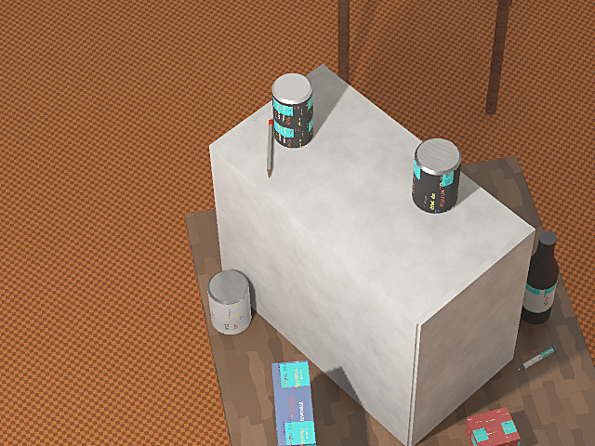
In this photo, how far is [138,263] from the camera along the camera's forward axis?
12.154 ft

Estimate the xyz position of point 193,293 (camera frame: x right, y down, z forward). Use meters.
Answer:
(-0.243, 0.165, 3.651)

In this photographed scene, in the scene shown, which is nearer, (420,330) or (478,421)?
(420,330)

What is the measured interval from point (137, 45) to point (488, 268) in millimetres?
1903

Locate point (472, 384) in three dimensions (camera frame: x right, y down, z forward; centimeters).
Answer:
(30.7, 28.3, 273.2)

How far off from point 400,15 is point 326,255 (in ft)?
5.891

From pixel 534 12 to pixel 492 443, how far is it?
1.800 m

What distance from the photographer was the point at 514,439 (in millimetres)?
2658

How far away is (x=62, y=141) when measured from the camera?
3.930m

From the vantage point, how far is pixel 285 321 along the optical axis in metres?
2.793

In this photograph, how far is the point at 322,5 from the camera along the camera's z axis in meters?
4.192

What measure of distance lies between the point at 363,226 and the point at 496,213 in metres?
0.216

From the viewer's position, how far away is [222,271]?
110.19 inches

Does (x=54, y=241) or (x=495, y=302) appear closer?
(x=495, y=302)

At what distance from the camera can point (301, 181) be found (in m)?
2.552

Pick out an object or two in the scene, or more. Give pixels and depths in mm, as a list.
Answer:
- pen (538, 358): 2796 mm
- pencil (270, 147): 2586 mm

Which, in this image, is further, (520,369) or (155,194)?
(155,194)

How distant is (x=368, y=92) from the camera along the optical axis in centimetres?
400.6
